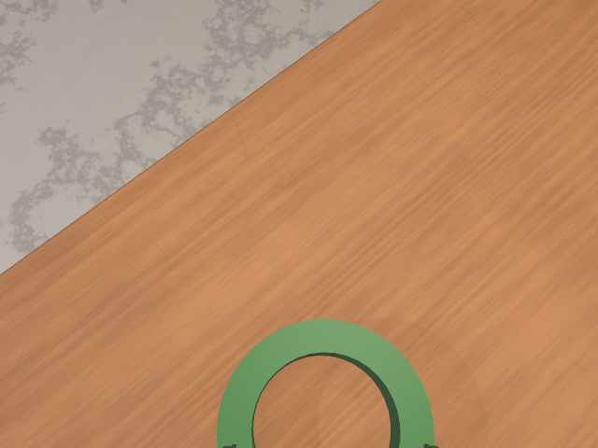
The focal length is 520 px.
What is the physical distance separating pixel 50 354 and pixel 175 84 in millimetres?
1233

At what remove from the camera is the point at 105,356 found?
0.973 feet

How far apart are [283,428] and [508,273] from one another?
16.3cm

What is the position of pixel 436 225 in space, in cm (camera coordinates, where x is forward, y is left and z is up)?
(32.9, -8.6, -0.1)

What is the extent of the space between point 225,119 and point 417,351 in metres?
0.189

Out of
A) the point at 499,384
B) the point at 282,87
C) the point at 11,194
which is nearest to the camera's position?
the point at 499,384

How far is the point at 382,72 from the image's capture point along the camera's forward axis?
0.363 meters

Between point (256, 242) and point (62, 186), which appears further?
point (62, 186)

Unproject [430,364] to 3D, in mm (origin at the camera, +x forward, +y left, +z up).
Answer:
(302, -76, -81)

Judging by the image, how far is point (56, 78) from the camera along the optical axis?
4.649ft

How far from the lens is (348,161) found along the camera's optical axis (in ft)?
1.117

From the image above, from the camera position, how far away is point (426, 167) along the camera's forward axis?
1.119ft

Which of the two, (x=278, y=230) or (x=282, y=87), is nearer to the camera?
(x=278, y=230)

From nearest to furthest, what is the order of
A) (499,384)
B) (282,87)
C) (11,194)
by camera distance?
(499,384)
(282,87)
(11,194)

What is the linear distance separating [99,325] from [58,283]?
36 millimetres

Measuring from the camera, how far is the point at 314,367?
29.9 centimetres

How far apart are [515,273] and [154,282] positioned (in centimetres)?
21.8

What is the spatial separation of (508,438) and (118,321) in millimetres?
230

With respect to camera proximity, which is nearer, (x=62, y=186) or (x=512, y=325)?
(x=512, y=325)

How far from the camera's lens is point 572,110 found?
0.359 m

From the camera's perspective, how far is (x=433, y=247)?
1.064 feet

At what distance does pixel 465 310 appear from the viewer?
0.313m

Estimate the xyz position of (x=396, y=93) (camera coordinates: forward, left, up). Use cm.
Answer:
(35.8, -6.7, 8.9)
